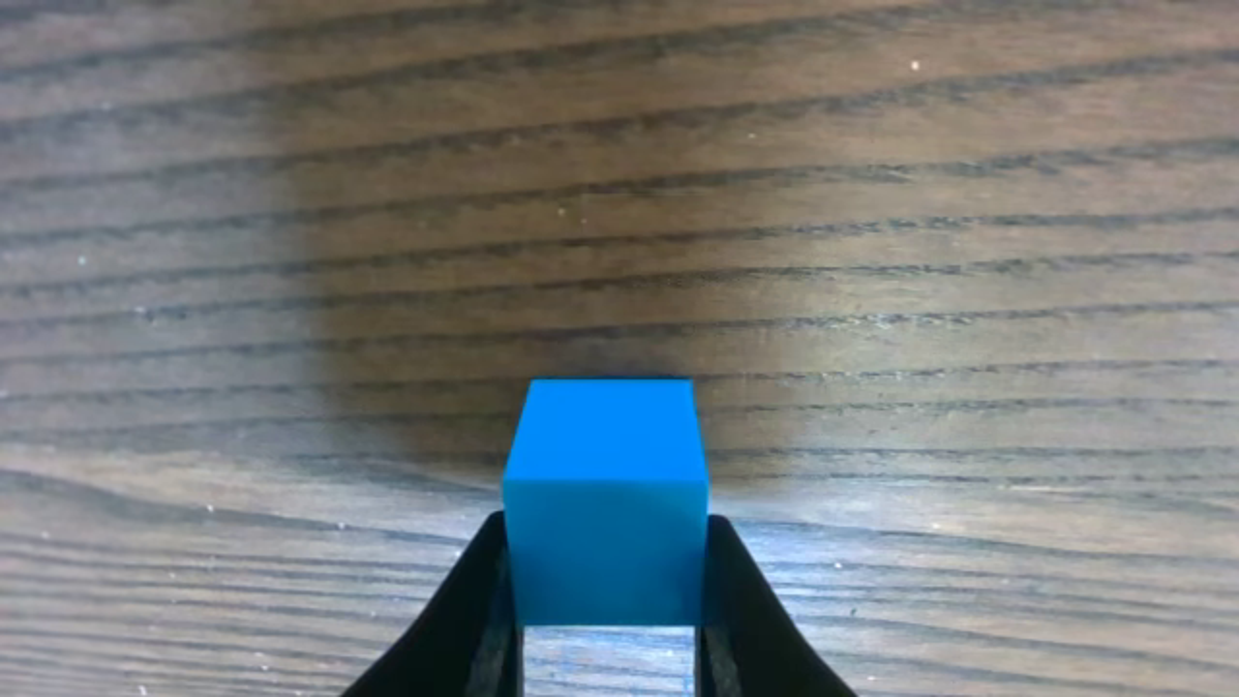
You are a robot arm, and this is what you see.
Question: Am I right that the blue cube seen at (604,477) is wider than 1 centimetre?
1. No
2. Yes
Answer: 2

